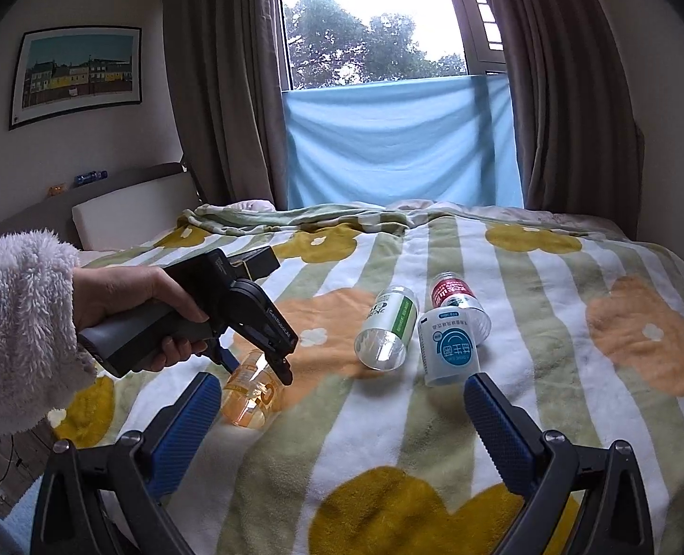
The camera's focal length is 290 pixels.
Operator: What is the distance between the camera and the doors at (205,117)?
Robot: I don't see any doors in this image.
